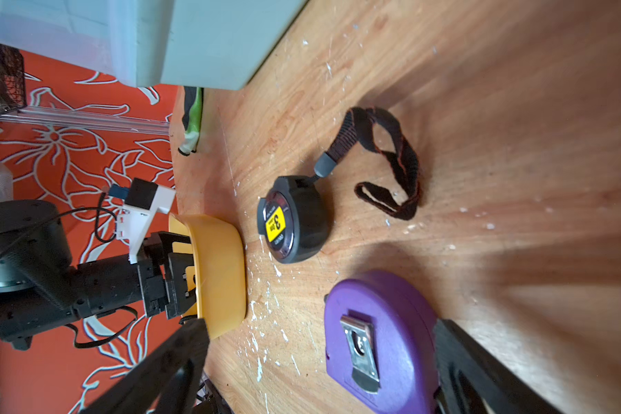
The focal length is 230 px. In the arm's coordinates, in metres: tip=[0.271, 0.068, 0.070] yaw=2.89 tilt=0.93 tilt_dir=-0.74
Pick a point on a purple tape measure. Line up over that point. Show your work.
Purple tape measure: pixel (380, 318)
Going straight down, the gripper lands at: (372, 308)
Gap right in the picture: about 0.005 m
Gap up in the picture: about -0.002 m
Picture right, in the arm's axes = (cos(yaw), sin(yaw)) = (cos(2.89), sin(2.89)) = (-0.969, 0.249)
Picture up, in the arm's axes = (-sin(yaw), cos(yaw)) = (-0.249, -0.969)
Move = gap right * picture right + gap up * picture up = 0.005 * (-0.969, 0.249) + (-0.002) * (-0.249, -0.969) = (-0.004, 0.003) m
Target = tip + move = (0.271, 0.068) + (-0.004, 0.003) = (0.267, 0.071) m
Length of the move = sqrt((-0.004)^2 + 0.003^2) = 0.005 m
Lined up to begin with (within 0.02 m)? 0.005 < 0.02, so yes
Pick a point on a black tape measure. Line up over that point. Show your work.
Black tape measure: pixel (293, 217)
Going straight down, the gripper lands at: (372, 308)
Gap right in the picture: about -0.066 m
Gap up in the picture: about 0.036 m
Picture right, in the arm's axes = (cos(yaw), sin(yaw)) = (cos(2.89), sin(2.89)) = (-0.969, 0.249)
Picture up, in the arm's axes = (-sin(yaw), cos(yaw)) = (-0.249, -0.969)
Move = gap right * picture right + gap up * picture up = -0.066 * (-0.969, 0.249) + 0.036 * (-0.249, -0.969) = (0.055, -0.051) m
Target = tip + move = (0.271, 0.068) + (0.055, -0.051) = (0.326, 0.017) m
Length of the move = sqrt(0.055^2 + (-0.051)^2) = 0.075 m
Lined up to begin with (within 0.02 m)? 0.075 >= 0.02, so no
